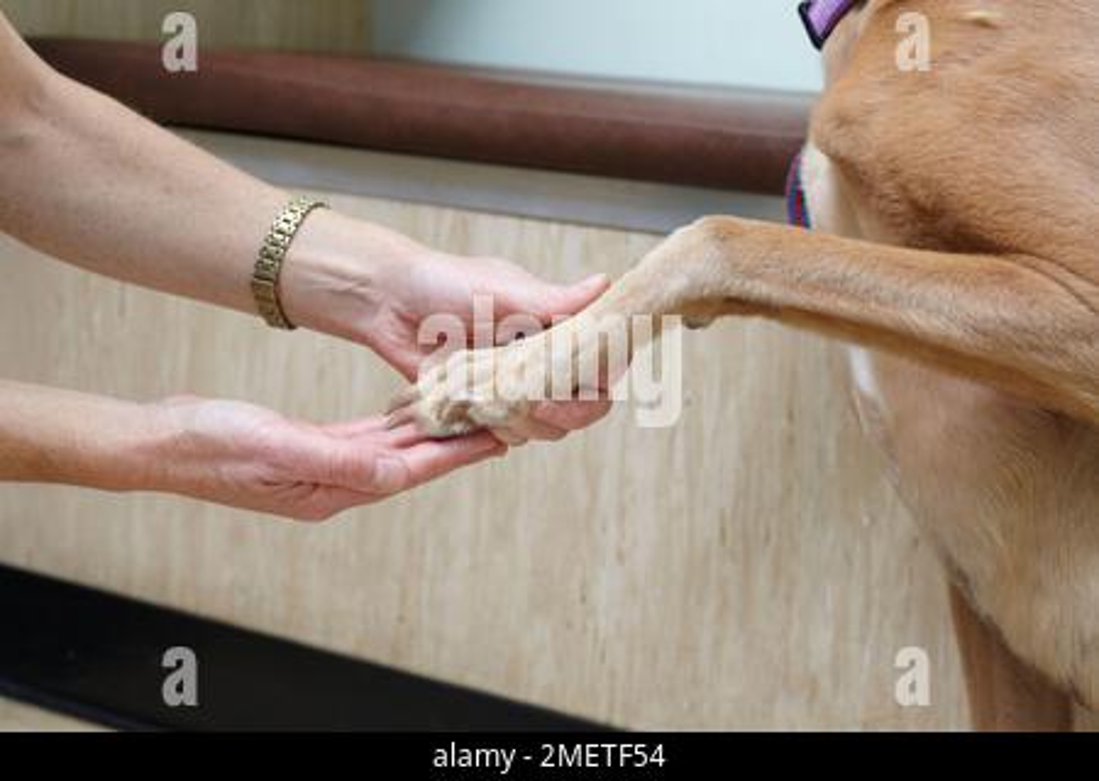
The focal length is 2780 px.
Is pixel (120, 67) nearer to the point the photo was taken from than the gold wristwatch at (277, 259)?
a: No
b: Yes
Answer:
a
What distance separates the gold wristwatch at (277, 259) from pixel (567, 484)?
a: 31 centimeters
b: 50 centimeters
Answer:
a
From where this photo was taken, how far away is pixel (882, 269)?
a: 79 centimeters
b: 118 centimeters
c: 175 centimeters
Answer:
b
Looking at this photo, what's the depth of pixel (1080, 318)?
a: 82 centimeters
b: 116 centimeters
Answer:
b
Please tell me the depth of pixel (567, 484) as seen from the camera.
a: 154 centimeters
b: 247 centimeters
Answer:
a
